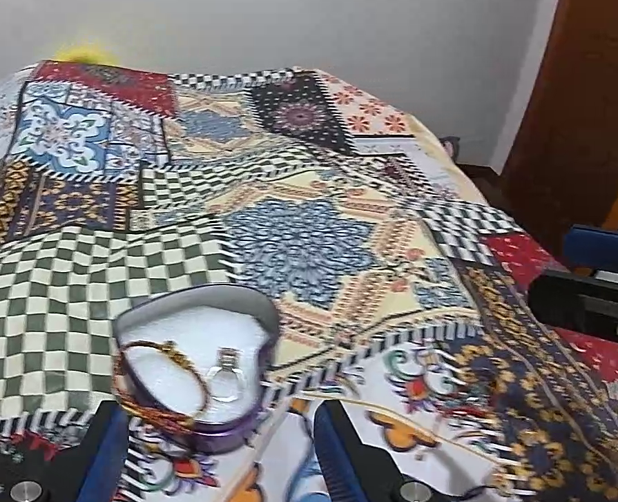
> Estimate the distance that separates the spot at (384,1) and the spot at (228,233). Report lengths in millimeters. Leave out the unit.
1511
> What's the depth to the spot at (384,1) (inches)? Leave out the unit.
56.6
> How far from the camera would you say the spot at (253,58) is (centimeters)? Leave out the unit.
140.5
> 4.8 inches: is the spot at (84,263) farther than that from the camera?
yes
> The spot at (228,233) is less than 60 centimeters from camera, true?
yes
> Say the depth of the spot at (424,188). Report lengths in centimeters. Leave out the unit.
64.7
